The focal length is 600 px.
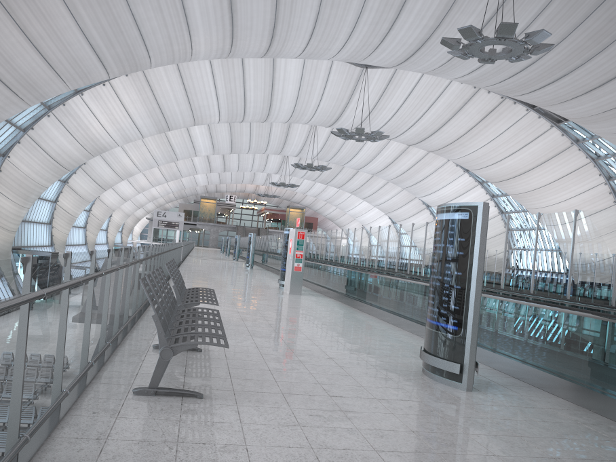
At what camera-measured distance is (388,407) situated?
16.4ft

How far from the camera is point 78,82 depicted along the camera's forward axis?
2927cm

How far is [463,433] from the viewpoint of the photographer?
4.44 meters

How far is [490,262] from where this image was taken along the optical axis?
36.8 feet

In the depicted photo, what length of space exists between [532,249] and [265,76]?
3491 cm

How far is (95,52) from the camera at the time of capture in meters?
26.7

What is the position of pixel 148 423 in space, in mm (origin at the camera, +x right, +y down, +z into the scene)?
(-1049, 1266, 3923)

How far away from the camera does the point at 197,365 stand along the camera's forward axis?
592 cm

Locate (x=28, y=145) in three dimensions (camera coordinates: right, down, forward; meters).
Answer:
(-19.21, -5.87, 41.14)

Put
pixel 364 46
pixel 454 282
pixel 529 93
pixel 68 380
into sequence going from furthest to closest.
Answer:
pixel 529 93 → pixel 364 46 → pixel 454 282 → pixel 68 380

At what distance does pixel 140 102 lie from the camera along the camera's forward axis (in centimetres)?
4218

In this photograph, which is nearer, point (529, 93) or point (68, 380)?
point (68, 380)

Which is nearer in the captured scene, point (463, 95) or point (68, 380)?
point (68, 380)

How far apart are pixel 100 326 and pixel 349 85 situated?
131ft

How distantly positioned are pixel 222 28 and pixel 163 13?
2.96 metres

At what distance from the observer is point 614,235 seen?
7.98 meters

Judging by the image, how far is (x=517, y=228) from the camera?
34.2 ft

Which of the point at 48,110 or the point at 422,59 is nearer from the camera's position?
the point at 422,59

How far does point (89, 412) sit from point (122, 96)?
1583 inches

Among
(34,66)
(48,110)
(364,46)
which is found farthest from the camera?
(48,110)

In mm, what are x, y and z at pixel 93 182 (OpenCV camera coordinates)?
(-21913, -4928, 61395)

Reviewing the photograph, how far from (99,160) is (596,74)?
45502 millimetres

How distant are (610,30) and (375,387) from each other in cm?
2752
